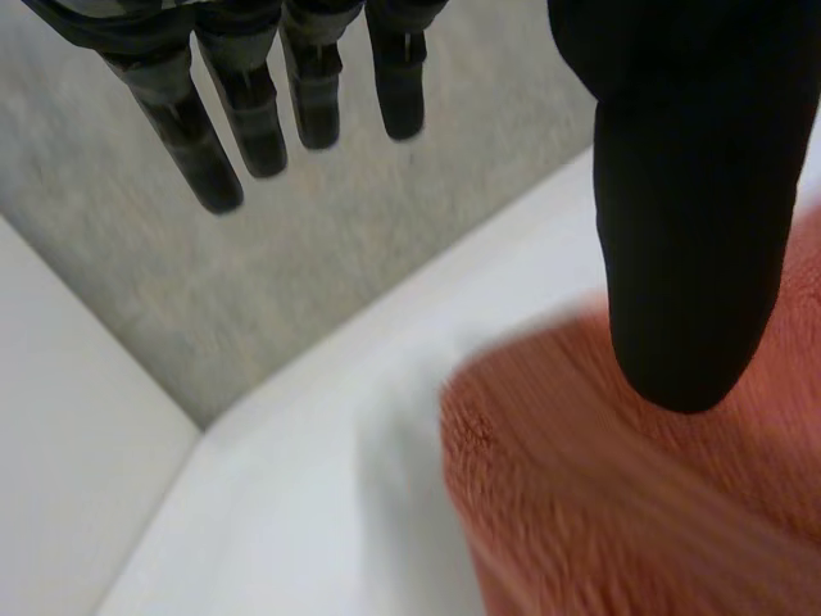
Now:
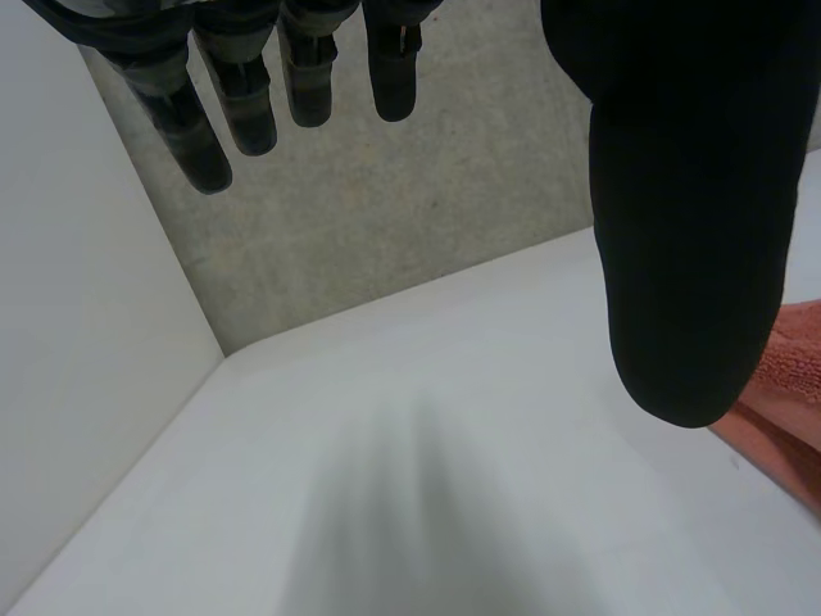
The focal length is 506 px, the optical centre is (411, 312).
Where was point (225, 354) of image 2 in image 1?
[200, 429]
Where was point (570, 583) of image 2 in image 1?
out of view
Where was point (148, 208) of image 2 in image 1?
[41, 269]
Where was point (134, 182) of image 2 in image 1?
[11, 240]
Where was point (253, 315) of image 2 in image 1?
[224, 368]
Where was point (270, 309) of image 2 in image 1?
[243, 355]
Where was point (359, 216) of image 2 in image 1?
[321, 202]
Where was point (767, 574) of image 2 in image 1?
out of view
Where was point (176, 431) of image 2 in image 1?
[137, 570]
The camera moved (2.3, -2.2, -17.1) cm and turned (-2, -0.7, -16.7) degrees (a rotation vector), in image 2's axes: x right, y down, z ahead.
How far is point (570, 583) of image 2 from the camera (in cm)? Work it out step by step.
Same point in image 1: out of view, so can't triangulate
Depth by eye ≈ 18.8 cm
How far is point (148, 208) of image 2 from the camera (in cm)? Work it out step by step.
Same point in image 1: (41, 269)
Lens distortion: small
Corrected for the turn = (41, 269) rotated by (2, 0.7, 16.7) degrees = (78, 148)
Parallax in x = 78 − 148 = -70 px
Pixels from centre = 78 − 411 = -333 px
Depth = (focal length × move right − pixels from centre × move ahead) / parallax = (506 × 2.3 − (-333) × (-17.1)) / (-70) = (1163.8 − 5694.3) / (-70) = -4530.5 / (-70) = 64.7 cm
